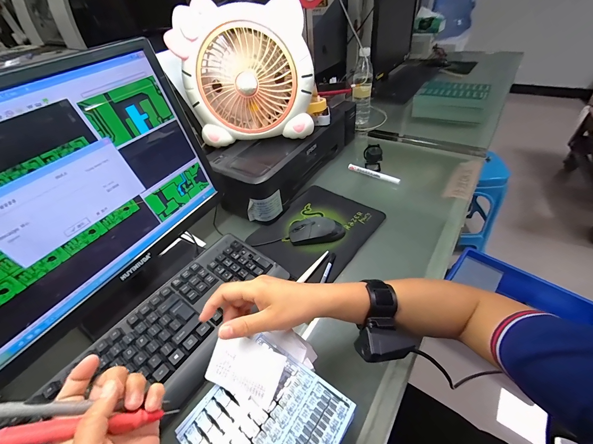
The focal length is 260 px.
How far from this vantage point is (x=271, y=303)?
0.289 m

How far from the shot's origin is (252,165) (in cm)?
53.2

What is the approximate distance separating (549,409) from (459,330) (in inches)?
3.83

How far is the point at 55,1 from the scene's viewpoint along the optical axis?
66.84 inches

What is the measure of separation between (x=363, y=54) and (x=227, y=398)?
906 mm

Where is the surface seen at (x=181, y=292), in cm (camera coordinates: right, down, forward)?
(-19.1, 11.8, 42.5)

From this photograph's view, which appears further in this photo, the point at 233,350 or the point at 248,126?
the point at 248,126

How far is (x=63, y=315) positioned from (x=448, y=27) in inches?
81.07

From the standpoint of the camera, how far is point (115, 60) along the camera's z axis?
364mm

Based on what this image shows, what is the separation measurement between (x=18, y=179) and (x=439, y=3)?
200.9cm

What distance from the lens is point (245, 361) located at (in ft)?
0.962

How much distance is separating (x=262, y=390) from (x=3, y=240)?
1.145 feet

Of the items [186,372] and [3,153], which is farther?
[3,153]

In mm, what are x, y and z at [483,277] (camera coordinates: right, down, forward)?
(813, 241, 1117)

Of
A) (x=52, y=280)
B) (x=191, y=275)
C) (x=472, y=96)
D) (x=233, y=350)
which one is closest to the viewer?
(x=233, y=350)

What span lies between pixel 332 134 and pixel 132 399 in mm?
674

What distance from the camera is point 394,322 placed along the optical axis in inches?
12.64

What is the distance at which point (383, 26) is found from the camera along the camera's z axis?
932 mm

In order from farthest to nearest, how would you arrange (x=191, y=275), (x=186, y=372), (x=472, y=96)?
(x=472, y=96) → (x=191, y=275) → (x=186, y=372)

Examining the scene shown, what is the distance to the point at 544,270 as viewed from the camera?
1.423 meters

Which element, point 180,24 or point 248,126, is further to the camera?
point 248,126

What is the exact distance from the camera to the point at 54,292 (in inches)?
20.86

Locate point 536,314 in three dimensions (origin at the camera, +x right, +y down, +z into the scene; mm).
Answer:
(260, 100, 277)
